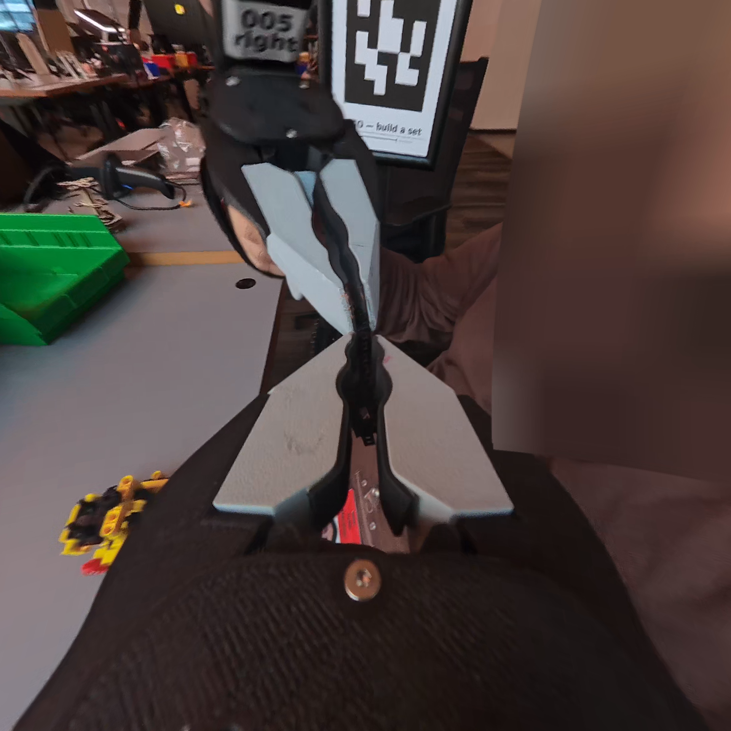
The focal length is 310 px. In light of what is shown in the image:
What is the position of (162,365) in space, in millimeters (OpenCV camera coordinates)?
(-264, 0, 400)

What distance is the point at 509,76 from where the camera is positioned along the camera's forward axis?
4133 millimetres

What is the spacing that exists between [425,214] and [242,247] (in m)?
0.772

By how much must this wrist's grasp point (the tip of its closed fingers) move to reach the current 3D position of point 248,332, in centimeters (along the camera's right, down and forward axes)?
(-17.1, -3.3, 29.6)

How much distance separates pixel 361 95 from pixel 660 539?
2.466ft

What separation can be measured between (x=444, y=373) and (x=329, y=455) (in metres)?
0.297

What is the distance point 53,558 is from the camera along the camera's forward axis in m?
0.250

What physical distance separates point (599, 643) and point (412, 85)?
75.9cm

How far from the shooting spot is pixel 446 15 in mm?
497

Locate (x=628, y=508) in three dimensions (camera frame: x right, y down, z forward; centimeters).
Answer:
(15.8, 8.6, 18.5)

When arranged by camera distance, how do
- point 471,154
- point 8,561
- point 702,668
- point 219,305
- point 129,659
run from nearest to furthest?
point 129,659 < point 702,668 < point 8,561 < point 219,305 < point 471,154

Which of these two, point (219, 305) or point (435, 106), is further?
point (435, 106)

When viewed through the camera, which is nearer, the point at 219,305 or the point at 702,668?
the point at 702,668

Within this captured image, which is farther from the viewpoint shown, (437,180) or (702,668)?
(437,180)

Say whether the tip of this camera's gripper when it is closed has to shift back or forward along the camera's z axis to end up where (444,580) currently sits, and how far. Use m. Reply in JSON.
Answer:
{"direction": "back", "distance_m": 0.103}

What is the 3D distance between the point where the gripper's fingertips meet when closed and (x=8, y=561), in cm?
35.1

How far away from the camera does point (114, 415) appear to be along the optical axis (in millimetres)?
346

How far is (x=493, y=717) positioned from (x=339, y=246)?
0.173 meters

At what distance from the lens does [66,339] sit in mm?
434

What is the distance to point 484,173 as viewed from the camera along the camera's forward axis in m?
3.513

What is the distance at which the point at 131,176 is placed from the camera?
2.349ft

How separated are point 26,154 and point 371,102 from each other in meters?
0.922

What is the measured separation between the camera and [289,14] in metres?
0.149

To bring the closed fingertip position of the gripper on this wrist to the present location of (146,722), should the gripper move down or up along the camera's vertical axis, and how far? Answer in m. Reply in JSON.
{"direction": "down", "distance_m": 0.058}

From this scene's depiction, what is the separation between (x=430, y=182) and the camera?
3.280 feet

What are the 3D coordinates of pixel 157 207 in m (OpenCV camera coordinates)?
(-0.476, -0.361, 0.702)

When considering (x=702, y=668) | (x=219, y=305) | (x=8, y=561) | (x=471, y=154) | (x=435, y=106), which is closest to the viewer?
(x=702, y=668)
